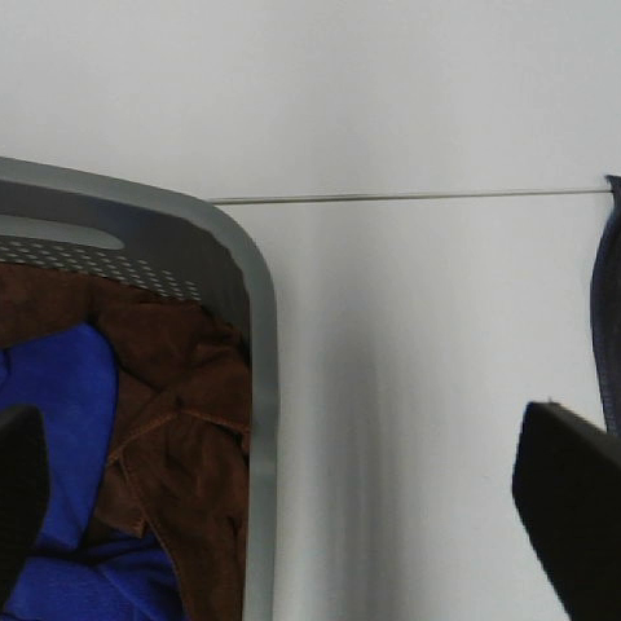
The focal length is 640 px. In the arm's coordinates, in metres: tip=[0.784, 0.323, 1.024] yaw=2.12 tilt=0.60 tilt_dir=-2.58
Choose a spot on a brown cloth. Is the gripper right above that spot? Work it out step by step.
Brown cloth: at (170, 428)
Going straight down, the gripper lands at: (277, 442)
Gap right in the picture: about -0.060 m
Gap up in the picture: about 0.005 m
Picture right, in the arm's axes = (cos(yaw), sin(yaw)) = (cos(2.12), sin(2.12)) = (-0.522, 0.853)
Picture up, in the arm's axes = (-sin(yaw), cos(yaw)) = (-0.853, -0.522)
Move = gap right * picture right + gap up * picture up = -0.060 * (-0.522, 0.853) + 0.005 * (-0.853, -0.522) = (0.027, -0.054) m
Target = tip + move = (0.784, 0.323) + (0.027, -0.054) = (0.811, 0.269) m
Distance to move = sqrt(0.027^2 + (-0.054)^2) = 0.060 m
Lined up (within 0.02 m)? 0.060 >= 0.02, so no
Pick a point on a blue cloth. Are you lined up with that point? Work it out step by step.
Blue cloth: at (75, 404)
Going straight down, the gripper lands at: (277, 442)
Gap right in the picture: about -0.108 m
Gap up in the picture: about 0.018 m
Picture right, in the arm's axes = (cos(yaw), sin(yaw)) = (cos(2.12), sin(2.12)) = (-0.522, 0.853)
Picture up, in the arm's axes = (-sin(yaw), cos(yaw)) = (-0.853, -0.522)
Move = gap right * picture right + gap up * picture up = -0.108 * (-0.522, 0.853) + 0.018 * (-0.853, -0.522) = (0.041, -0.102) m
Target = tip + move = (0.784, 0.323) + (0.041, -0.102) = (0.825, 0.221) m
Distance to move = sqrt(0.041^2 + (-0.102)^2) = 0.110 m
Lined up (within 0.02 m)? 0.110 >= 0.02, so no
